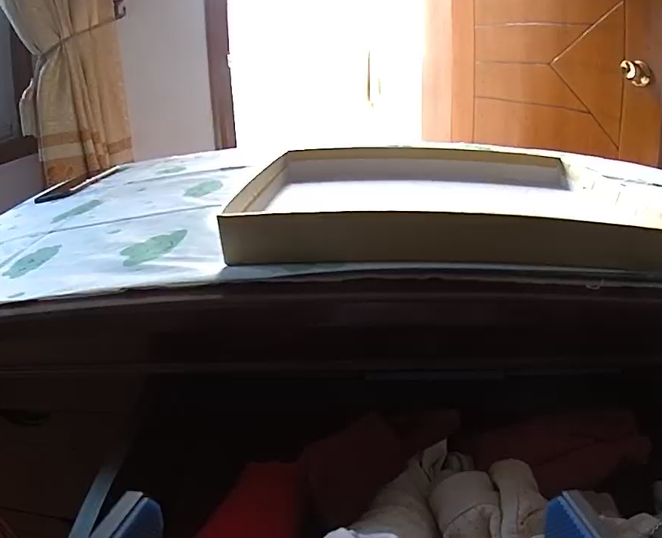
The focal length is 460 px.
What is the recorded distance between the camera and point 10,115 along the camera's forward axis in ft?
3.165

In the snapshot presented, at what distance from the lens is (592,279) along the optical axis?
0.746 ft

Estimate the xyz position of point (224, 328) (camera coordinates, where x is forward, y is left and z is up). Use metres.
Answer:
(0.234, 0.055, -0.030)

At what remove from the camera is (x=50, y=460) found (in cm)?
34.3

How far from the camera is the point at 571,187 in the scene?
0.435 metres

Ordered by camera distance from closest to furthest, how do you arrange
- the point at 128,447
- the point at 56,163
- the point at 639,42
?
the point at 128,447, the point at 639,42, the point at 56,163

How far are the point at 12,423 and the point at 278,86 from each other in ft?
4.224

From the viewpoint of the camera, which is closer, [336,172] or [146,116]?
[336,172]

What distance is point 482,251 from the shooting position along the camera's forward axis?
0.242 metres

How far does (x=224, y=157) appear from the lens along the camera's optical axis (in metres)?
0.667

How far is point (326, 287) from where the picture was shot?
23.1 centimetres

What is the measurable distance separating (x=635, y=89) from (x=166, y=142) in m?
1.191

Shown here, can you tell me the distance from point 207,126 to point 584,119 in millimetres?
993

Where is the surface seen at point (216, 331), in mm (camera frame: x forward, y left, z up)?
(235, 60, -32)

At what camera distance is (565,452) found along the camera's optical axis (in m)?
0.235

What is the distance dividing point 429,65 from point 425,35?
11.9cm

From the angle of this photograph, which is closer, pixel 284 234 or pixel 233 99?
pixel 284 234

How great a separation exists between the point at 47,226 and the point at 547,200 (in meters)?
0.489

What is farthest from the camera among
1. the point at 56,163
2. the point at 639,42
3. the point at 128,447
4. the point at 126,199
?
the point at 56,163

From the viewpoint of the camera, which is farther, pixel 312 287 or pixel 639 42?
pixel 639 42

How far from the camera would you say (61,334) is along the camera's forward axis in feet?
0.779

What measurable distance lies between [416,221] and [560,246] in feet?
0.275

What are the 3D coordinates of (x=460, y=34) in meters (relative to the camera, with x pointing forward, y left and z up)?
(1.325, -0.399, 0.784)
